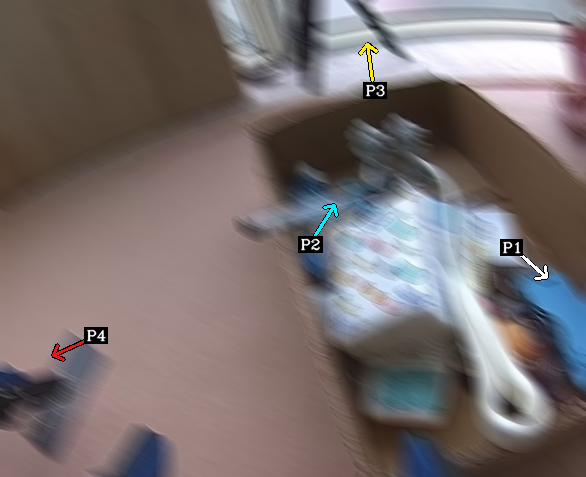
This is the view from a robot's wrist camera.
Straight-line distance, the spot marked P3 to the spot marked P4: 57.8 cm.
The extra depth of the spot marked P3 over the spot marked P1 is 35.3 cm.
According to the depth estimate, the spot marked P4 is 29.4 cm from the camera.
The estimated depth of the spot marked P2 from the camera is 23.0 cm.
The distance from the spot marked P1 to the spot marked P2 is 13.7 cm.
